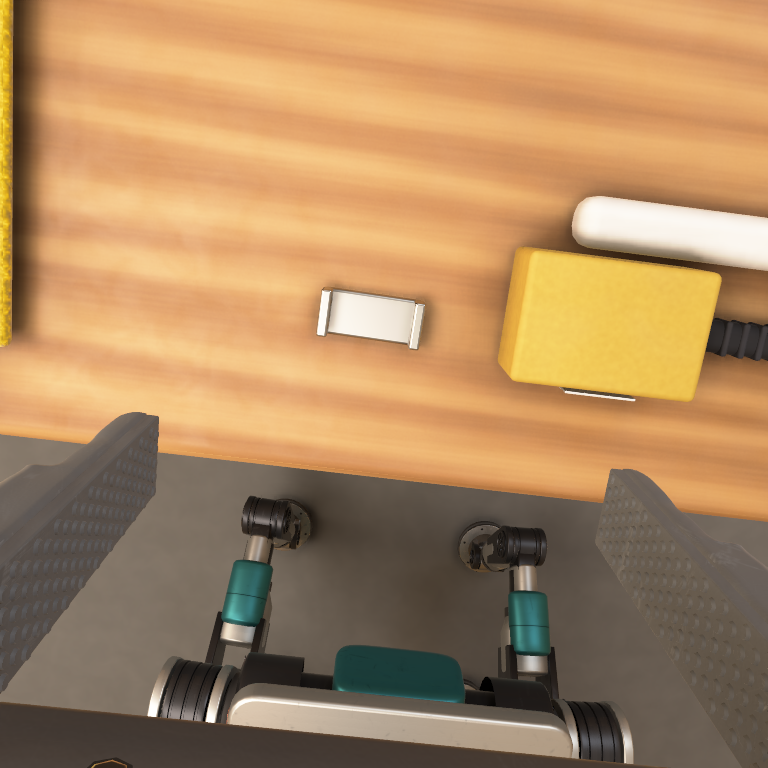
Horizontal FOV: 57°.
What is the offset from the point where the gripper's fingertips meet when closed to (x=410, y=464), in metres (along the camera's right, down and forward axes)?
(0.021, 0.036, 0.358)

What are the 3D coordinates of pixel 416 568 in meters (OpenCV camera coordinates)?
(0.063, 0.355, 1.375)

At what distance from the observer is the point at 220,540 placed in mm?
1357

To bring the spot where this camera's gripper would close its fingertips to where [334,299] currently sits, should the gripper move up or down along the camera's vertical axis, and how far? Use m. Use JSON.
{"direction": "up", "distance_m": 0.090}

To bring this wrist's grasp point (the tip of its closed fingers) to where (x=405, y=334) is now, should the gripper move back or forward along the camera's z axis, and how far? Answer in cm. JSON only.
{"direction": "forward", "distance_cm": 32.7}

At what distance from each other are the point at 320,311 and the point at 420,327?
73mm

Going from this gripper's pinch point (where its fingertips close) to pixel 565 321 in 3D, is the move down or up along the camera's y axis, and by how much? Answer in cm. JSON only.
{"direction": "up", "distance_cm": 7.0}

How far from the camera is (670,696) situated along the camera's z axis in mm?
1448

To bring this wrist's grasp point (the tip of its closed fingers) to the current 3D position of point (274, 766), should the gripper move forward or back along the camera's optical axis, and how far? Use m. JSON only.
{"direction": "back", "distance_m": 0.138}

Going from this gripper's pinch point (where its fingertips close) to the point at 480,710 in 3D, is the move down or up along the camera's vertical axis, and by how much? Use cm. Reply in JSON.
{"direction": "down", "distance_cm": 30.9}

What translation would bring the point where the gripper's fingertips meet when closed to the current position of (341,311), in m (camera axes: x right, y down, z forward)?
(-0.031, -0.082, 0.323)

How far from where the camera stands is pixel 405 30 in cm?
49.0

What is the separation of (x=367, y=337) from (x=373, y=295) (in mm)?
32

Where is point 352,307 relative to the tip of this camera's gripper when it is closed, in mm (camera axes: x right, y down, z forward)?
(-23, -85, 322)

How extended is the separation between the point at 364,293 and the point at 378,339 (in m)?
0.04

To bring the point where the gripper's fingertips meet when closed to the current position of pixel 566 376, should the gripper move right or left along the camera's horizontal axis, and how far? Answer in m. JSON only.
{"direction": "right", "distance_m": 0.125}

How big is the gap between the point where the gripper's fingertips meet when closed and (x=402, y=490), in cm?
114.5

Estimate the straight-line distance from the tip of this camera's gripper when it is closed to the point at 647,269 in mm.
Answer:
333

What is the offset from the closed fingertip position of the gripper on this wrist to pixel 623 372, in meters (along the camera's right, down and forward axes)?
(0.164, -0.036, 0.280)

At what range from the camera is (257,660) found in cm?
82.6
